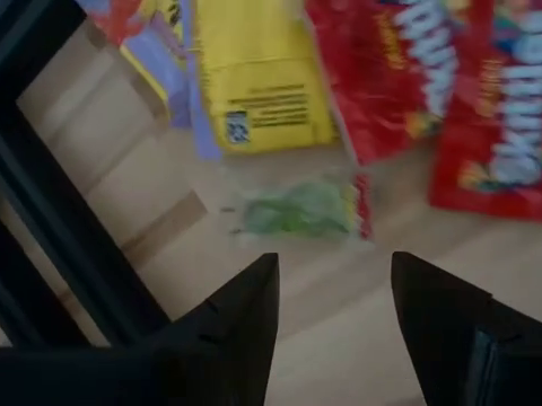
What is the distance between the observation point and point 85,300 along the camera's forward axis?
0.180m

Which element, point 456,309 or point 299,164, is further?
point 299,164

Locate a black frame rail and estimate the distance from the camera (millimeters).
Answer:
(35, 227), 181 millimeters

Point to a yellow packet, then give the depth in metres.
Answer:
[254, 73], 0.141 metres

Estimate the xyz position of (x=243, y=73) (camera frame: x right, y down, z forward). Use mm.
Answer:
(-10, -50, 143)

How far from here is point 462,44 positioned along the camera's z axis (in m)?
0.120

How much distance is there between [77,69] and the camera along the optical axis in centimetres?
18.3

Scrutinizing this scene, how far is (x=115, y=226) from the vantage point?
0.192 meters

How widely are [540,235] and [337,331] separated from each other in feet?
0.302

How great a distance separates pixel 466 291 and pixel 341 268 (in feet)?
0.282

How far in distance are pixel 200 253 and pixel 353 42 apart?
11.5 centimetres

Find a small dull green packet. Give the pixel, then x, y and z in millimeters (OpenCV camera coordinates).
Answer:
(300, 211), at (13, 4, 159)

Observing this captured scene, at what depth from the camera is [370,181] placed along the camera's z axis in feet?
0.486

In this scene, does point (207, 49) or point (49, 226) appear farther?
point (49, 226)

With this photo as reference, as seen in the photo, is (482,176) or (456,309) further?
(482,176)

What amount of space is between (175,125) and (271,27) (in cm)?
6.0

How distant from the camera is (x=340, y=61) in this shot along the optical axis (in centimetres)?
12.9

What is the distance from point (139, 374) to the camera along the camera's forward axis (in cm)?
3.7

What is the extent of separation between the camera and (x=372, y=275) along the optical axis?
6.09 inches

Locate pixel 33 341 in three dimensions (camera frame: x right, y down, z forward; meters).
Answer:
(-0.122, 0.072, 0.196)
